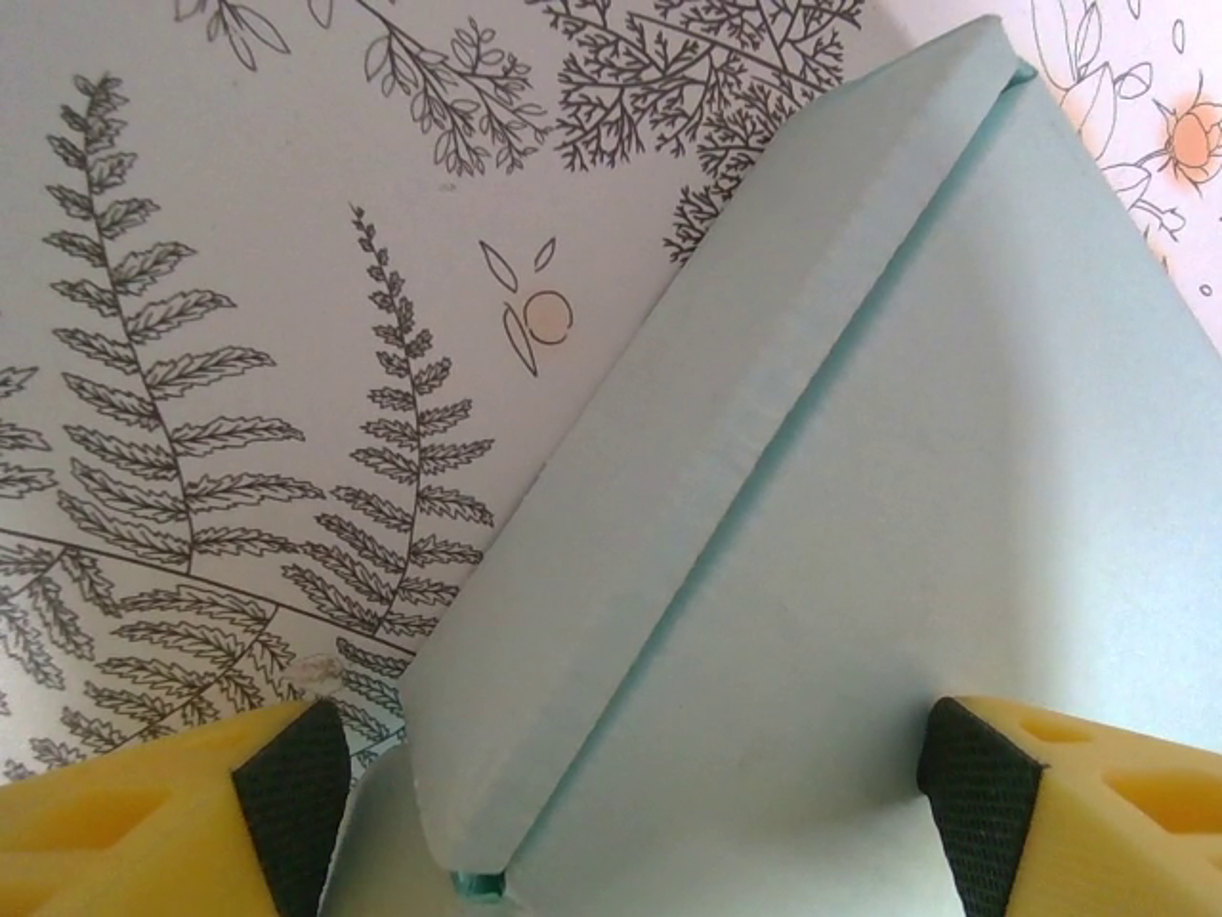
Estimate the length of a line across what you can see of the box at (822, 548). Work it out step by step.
Physical size: about 11.0 cm
Opposite edges: (417, 806), (1189, 315)
Apparent size = sqrt((1189 - 417)^2 + (806 - 315)^2) = 915 px
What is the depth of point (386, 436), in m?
0.099
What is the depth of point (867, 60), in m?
0.118
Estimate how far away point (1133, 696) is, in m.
0.108
